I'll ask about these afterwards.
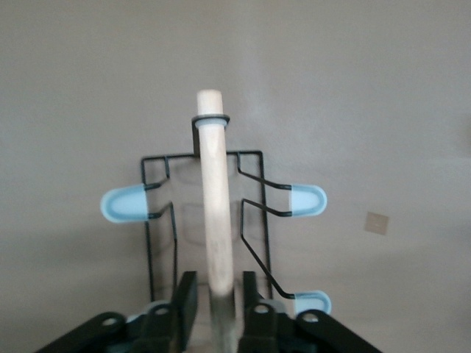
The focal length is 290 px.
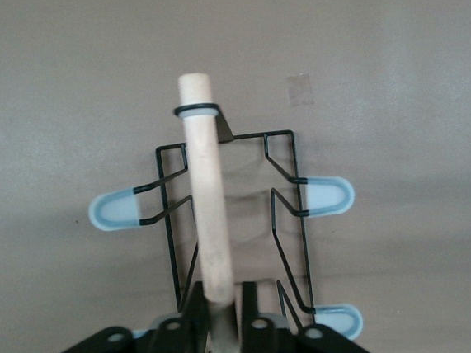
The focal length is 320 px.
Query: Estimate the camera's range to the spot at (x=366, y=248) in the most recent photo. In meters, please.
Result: The camera sees the spot at (x=366, y=248) in the most recent photo at a depth of 0.306 m.
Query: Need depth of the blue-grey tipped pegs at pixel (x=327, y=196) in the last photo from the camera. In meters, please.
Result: The depth of the blue-grey tipped pegs at pixel (x=327, y=196) in the last photo is 0.163 m.
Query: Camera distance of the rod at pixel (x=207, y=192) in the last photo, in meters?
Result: Along the camera's viewing axis, the rod at pixel (x=207, y=192) in the last photo is 0.134 m out.
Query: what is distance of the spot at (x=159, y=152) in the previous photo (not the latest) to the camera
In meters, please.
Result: The range from the camera to the spot at (x=159, y=152) in the previous photo (not the latest) is 0.312 m.
